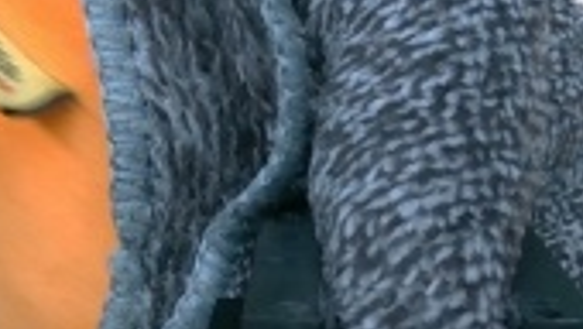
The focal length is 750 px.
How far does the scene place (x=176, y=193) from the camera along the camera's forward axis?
0.293ft

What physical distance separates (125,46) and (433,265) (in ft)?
0.146

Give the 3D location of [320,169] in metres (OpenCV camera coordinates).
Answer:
(0.003, 0.001, 0.082)

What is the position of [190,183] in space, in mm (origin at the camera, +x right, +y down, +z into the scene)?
(-12, 2, 90)

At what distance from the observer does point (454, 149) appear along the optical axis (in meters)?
0.075

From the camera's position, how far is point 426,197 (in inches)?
2.90

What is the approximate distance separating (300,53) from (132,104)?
21 mm

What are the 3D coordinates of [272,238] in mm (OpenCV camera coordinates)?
(-2, 9, 87)

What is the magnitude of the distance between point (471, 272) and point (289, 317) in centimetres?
1.8

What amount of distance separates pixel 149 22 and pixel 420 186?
1.49 inches

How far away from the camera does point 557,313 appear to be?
0.073m

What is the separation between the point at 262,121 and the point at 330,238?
0.021 meters

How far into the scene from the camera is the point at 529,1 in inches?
3.19

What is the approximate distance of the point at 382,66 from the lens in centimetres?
8.0

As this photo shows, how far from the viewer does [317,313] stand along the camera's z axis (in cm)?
7.3

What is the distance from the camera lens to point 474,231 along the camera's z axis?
2.86 inches

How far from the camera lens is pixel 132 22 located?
8.9 cm
